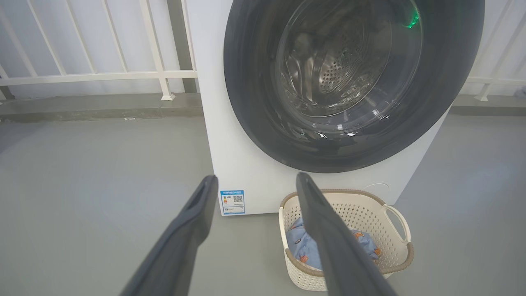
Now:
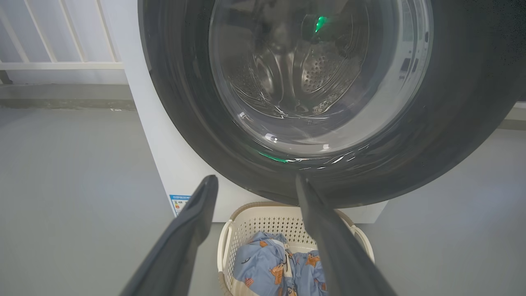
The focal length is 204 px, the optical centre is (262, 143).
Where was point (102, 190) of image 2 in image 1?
[138, 196]
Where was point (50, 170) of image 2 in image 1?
[78, 181]
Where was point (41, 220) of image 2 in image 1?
[83, 228]
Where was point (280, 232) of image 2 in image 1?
hidden
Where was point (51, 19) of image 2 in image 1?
[61, 31]
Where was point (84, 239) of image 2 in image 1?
[135, 241]
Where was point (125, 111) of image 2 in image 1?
[139, 120]
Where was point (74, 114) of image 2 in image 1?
[85, 125]
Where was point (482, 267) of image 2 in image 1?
[487, 232]
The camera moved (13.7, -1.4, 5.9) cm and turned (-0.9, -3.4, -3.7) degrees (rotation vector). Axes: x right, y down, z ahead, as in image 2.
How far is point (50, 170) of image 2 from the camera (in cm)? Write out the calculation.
In image 1: (78, 181)
Lens distortion: too large to triangulate
Depth ≈ 72.6 cm
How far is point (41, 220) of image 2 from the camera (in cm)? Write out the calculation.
In image 1: (83, 228)
Lens distortion: too large to triangulate
Depth ≈ 56.1 cm
